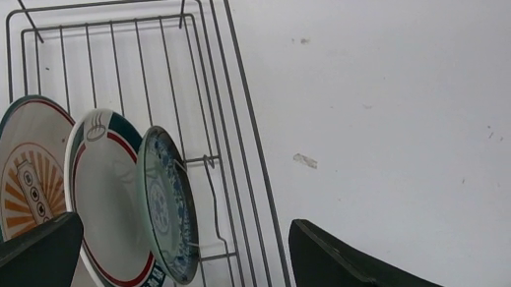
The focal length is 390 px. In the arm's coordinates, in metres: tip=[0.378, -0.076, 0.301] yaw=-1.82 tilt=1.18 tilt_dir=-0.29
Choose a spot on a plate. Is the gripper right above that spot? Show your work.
Plate: pixel (103, 143)
Going straight down, the gripper lands at: (170, 263)
Offset right in the image ≈ -0.063 m
Offset up in the image ≈ 0.105 m
Image right, in the arm's axes = (cos(yaw), sin(yaw)) = (cos(-1.82), sin(-1.82)) = (-0.247, -0.969)
Image up, in the arm's axes = (-sin(yaw), cos(yaw)) = (0.969, -0.247)
Move = offset right × image right + offset up × image up = -0.063 × (-0.247, -0.969) + 0.105 × (0.969, -0.247) = (0.117, 0.035) m
Goal = tip + move = (0.378, -0.076) + (0.117, 0.035) = (0.495, -0.041) m
Distance to move = √(0.117² + 0.035²) = 0.122 m
Lined up (within 0.02 m)? 0.122 ≥ 0.02, so no
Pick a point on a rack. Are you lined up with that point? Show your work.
Rack: pixel (116, 28)
Going straight down, the gripper lands at: (170, 263)
Offset right in the image ≈ -0.075 m
Offset up in the image ≈ 0.301 m
Image right, in the arm's axes = (cos(yaw), sin(yaw)) = (cos(-1.82), sin(-1.82)) = (-0.247, -0.969)
Image up, in the arm's axes = (-sin(yaw), cos(yaw)) = (0.969, -0.247)
Move = offset right × image right + offset up × image up = -0.075 × (-0.247, -0.969) + 0.301 × (0.969, -0.247) = (0.310, -0.002) m
Goal = tip + move = (0.378, -0.076) + (0.310, -0.002) = (0.688, -0.078) m
Distance to move = √(0.310² + (-0.002)²) = 0.310 m
Lined up (within 0.02 m)? 0.310 ≥ 0.02, so no
